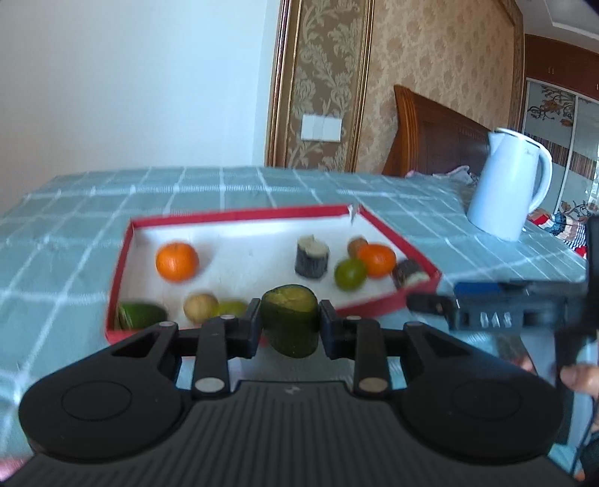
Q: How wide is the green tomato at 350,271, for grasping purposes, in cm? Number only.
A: 3.3
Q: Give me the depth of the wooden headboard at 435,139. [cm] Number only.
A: 123.9
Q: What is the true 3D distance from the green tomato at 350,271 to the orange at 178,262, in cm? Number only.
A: 16.6
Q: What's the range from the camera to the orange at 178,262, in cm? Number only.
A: 24.3
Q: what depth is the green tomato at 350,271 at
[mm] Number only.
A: 269
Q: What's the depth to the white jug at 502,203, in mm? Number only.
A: 462
